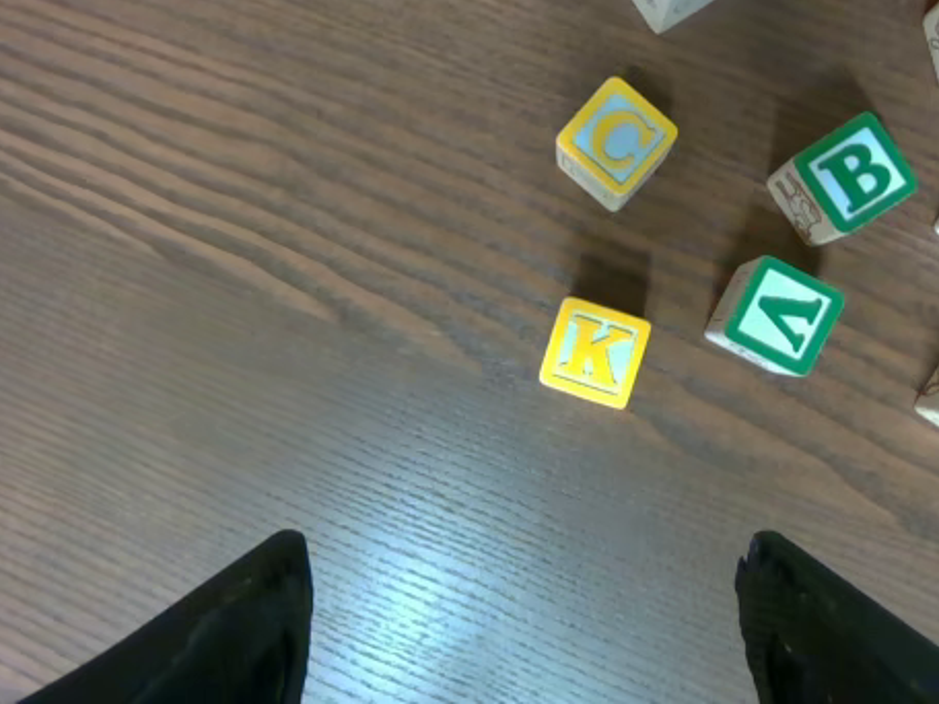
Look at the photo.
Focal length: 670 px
What's the distance to the green-faced cube located at 777,309 from the camera position? Report lengths in m. Answer in a sentence.
Answer: I'd estimate 0.215 m.
How far is the green-faced cube located at 777,309 to the yellow cube located at 600,336? Report lengths in m. Tell me briefly.
Answer: 0.057 m or so.
will need to grip the yellow cube located at 600,336, how wide is it
Report lengths in m. Tell me briefly.
Answer: The yellow cube located at 600,336: about 0.029 m.
